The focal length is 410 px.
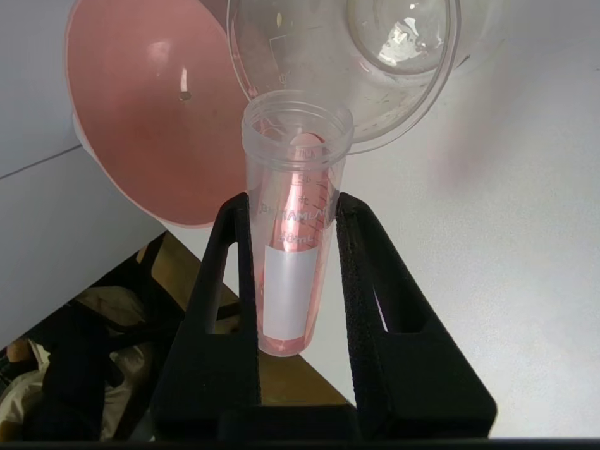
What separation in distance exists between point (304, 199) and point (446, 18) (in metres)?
0.14

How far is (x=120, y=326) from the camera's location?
93.4 cm

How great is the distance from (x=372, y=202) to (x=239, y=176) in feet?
0.30

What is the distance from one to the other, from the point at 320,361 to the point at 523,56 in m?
0.29

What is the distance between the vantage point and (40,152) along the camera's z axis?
1.233 ft

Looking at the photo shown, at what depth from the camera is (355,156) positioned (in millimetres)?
273

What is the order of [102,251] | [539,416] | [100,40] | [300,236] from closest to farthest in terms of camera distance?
1. [300,236]
2. [100,40]
3. [539,416]
4. [102,251]

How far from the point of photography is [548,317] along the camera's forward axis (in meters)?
0.26

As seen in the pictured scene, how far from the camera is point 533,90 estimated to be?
0.691 feet

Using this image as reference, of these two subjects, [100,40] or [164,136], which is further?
[164,136]

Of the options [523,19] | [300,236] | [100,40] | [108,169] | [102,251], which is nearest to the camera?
[300,236]

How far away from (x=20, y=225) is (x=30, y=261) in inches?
3.65

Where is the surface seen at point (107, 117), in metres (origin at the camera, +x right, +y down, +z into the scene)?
(-0.136, -0.076, 0.275)

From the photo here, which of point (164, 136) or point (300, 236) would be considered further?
point (164, 136)

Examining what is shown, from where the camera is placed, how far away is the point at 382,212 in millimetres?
283

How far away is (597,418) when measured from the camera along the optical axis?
279mm

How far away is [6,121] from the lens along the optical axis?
1.032ft

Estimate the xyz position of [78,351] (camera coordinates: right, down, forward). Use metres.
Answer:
(-0.467, 0.268, 0.817)

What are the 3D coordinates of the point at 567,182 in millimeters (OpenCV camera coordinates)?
(137, -22, 223)

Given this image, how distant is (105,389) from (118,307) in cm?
21.2

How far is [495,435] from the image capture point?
329mm

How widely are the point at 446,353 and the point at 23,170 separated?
424 mm

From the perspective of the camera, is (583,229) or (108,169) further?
(108,169)
